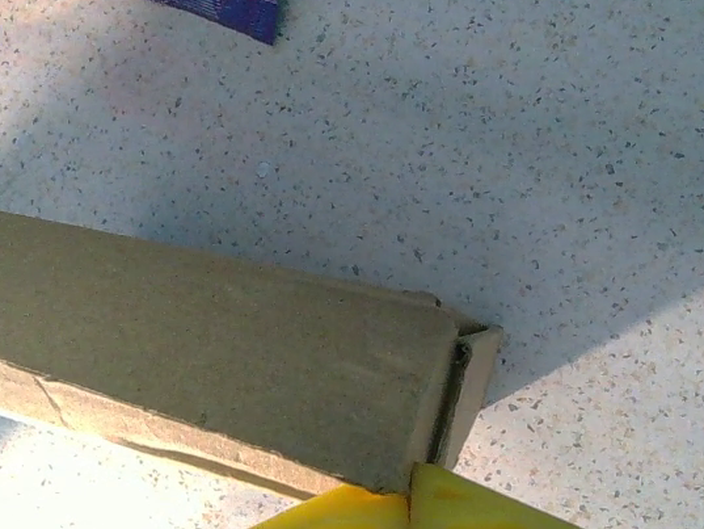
The cardboard @ x=298, y=383 sits on which side of the fingers, left or right? Answer: left
offset fingertips→the purple snack packet @ x=245, y=8, gripper frame, all three axes Answer: left by 81 mm; up by 92 mm; forward by 226 mm
Estimate the camera's range to the cardboard @ x=298, y=383. Answer: about 97 mm
For pointing straight at the cardboard @ x=298, y=383, is the needed shift up or down in the camera frame? Answer: up
